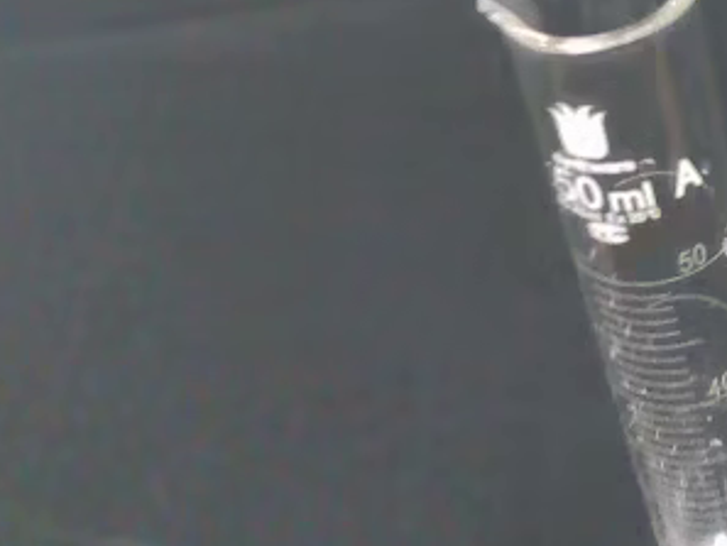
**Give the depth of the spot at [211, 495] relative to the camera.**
Approximately 42.6 cm

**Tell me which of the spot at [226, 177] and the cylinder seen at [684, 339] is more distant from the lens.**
The spot at [226, 177]

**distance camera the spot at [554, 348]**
Approximately 42.5 cm

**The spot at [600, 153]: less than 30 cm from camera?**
Yes

